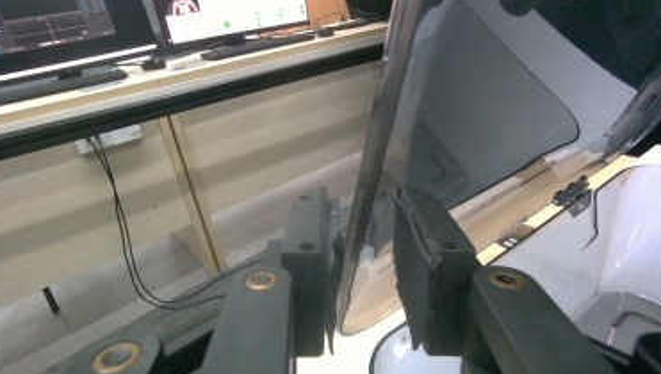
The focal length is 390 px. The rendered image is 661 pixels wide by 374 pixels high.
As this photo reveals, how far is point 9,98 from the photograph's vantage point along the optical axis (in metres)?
1.098

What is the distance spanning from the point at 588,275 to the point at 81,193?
120.1cm

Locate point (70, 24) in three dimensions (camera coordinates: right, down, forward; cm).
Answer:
(-83.7, -52.4, 123.5)

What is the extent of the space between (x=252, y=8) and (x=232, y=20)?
0.094 meters

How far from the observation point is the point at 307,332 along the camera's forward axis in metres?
0.079

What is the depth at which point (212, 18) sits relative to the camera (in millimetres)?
1451

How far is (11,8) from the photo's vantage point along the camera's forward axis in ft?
3.769

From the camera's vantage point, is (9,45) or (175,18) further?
(175,18)

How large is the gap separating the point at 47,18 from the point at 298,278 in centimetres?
152.7

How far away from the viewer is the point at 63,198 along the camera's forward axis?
1055 millimetres

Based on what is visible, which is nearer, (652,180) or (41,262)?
(652,180)

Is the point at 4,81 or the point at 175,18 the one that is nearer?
the point at 4,81

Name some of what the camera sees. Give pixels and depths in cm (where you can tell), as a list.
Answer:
- keyboard (40, 84): 122.2 cm
- long desk (161, 81)
- thin transparent lid (481, 98)

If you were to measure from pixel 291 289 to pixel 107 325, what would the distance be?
4.942 ft

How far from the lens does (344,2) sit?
74.15 inches

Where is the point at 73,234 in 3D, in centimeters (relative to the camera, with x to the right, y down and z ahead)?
(-74.4, 13.7, 110.1)

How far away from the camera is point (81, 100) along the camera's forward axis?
0.987m

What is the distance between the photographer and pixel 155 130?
3.797 feet
